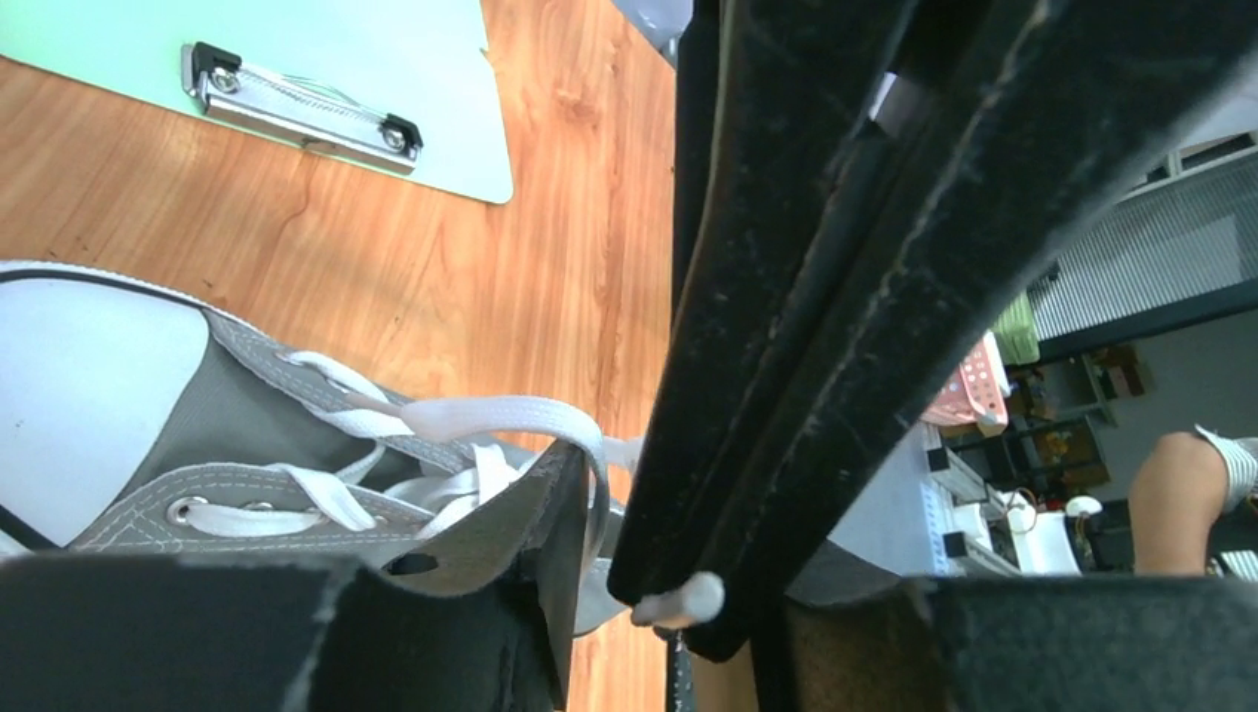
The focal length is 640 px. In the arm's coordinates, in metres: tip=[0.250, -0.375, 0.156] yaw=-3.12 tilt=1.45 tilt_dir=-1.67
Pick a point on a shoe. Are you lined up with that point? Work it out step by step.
Shoe: at (233, 441)
Spot straight below the gripper: (443, 505)
Gap right in the picture ≈ -0.058 m
Gap up in the picture ≈ 0.008 m
Picture right, in the arm's axes = (cos(yaw), sin(yaw)) = (cos(-3.12), sin(-3.12)) = (-1.000, -0.022)
Picture up, in the arm's axes = (-sin(yaw), cos(yaw)) = (0.022, -1.000)
Move = gap right × picture right + gap up × picture up = -0.058 × (-1.000, -0.022) + 0.008 × (0.022, -1.000) = (0.058, -0.007) m
New position = tip + move = (0.250, -0.375) + (0.058, -0.007) = (0.308, -0.382) m
Distance to move = √(0.058² + (-0.007)²) = 0.058 m
Lined up (within 0.02 m)? 0.058 ≥ 0.02, so no
